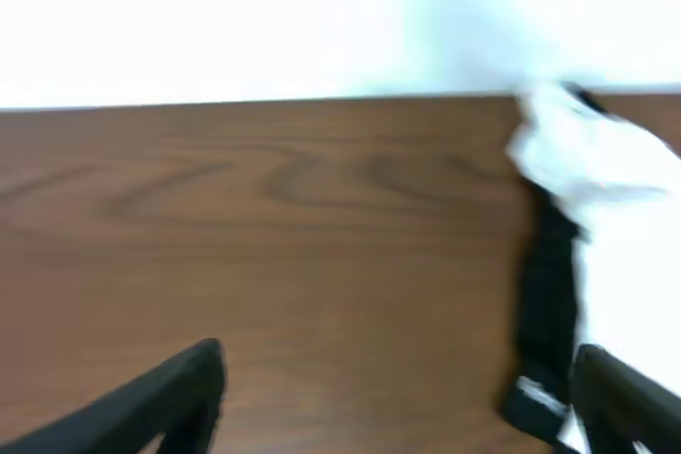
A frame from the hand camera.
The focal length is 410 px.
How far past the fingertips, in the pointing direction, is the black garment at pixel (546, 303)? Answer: 20.2 cm
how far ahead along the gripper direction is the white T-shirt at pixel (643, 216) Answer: 22.0 cm
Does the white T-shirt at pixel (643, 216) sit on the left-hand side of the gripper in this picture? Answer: no
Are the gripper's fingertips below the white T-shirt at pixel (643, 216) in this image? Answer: yes
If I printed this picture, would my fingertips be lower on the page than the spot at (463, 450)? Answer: no
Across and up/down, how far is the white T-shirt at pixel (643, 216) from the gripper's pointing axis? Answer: 18.8 cm right, then 5.4 cm down
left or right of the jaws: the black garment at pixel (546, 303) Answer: right
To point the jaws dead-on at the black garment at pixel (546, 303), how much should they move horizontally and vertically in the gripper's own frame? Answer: 11.7 cm right, then 12.2 cm down
